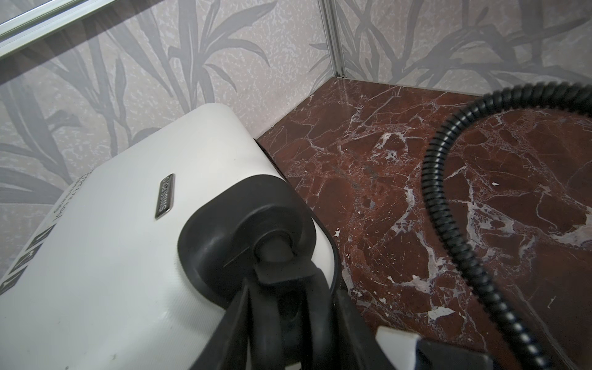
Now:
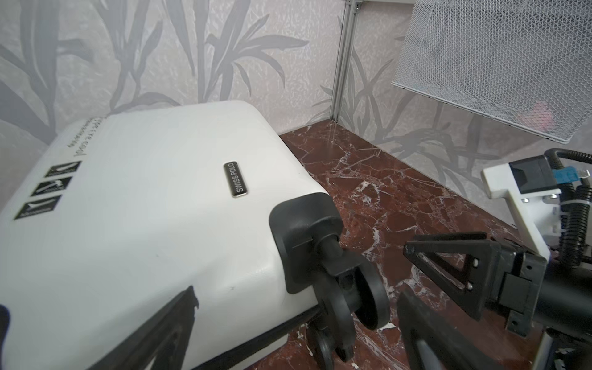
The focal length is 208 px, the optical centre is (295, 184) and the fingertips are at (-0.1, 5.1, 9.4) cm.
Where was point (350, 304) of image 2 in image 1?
[289, 347]
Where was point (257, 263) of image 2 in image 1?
[150, 313]
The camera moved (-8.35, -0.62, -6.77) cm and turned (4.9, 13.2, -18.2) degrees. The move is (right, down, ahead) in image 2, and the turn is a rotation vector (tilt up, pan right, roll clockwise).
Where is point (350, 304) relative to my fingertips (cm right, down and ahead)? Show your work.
In image 1: (289, 347)
Lens distortion: small
Without the rotation = (289, 347) rotated by (-4.9, -13.2, 18.2) degrees = (176, 370)
Shift in x = 176 − 350 = -174 px
Pixels from centre = 176 − 295 = -119 px
Depth = (focal length × move right − pixels from centre × move ahead) ÷ shift = (208 × (-8.35) − (-119) × (-6.77)) ÷ (-174) = (-1736.8 − 805.63) ÷ (-174) = -2542.43 ÷ (-174) = 14.6 cm
Right of the camera ≈ 3.9 cm
Down from the camera ≈ 7.8 cm
Offset = (right, down, depth) − fingertips = (3.9, 7.8, 14.6) − (-0.1, 5.1, 9.4) = (4.0, 2.7, 5.2) cm
Is that point where the fingertips would close? no
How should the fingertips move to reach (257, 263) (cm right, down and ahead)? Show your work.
In image 1: (150, 313)
Lens distortion: small
Without the rotation = (150, 313) rotated by (-4.9, -13.2, 18.2) degrees = (-1, 298)
Shift in x = -1 − 257 = -258 px
Pixels from centre = -1 − 295 = -296 px
Depth = (focal length × move right − pixels from centre × move ahead) ÷ shift = (208 × (-8.35) − (-296) × (-6.77)) ÷ (-258) = (-1736.8 − 2003.92) ÷ (-258) = -3740.72 ÷ (-258) = 14.5 cm
Right of the camera ≈ -2.6 cm
Down from the camera ≈ 5.1 cm
Offset = (right, down, depth) − fingertips = (-2.6, 5.1, 14.5) − (-0.1, 5.1, 9.4) = (-2.5, 0.0, 5.1) cm
Is that point where the fingertips would close? no
